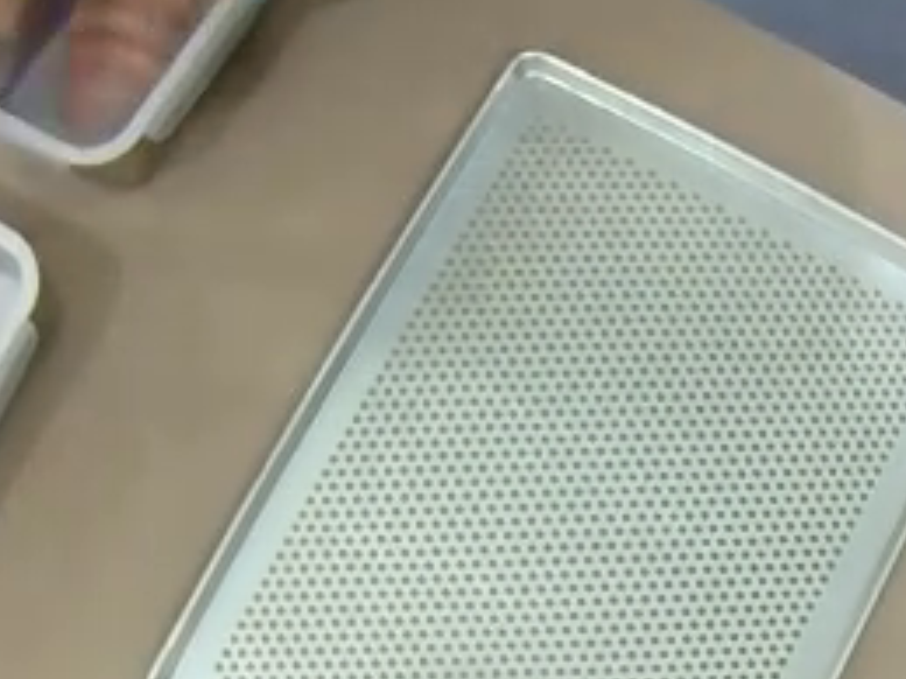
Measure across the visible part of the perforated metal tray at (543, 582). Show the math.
Real size ≈ 30.8 cm
Edge pixels: (322, 370), (848, 649)
Size in the image = √((848 - 322)² + (649 - 370)²) = 595 px
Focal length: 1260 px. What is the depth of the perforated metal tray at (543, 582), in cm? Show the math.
Distance from the camera = focal length · real size / size in the image = 1260 · 30.8 / 595 = 65.2 cm
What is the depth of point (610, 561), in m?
0.642
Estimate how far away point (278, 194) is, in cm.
66.1
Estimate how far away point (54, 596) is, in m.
0.622
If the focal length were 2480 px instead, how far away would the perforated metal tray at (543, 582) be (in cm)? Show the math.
Distance from the camera = focal length · real size / size in the image = 2480 · 30.8 / 595 = 128.4 cm
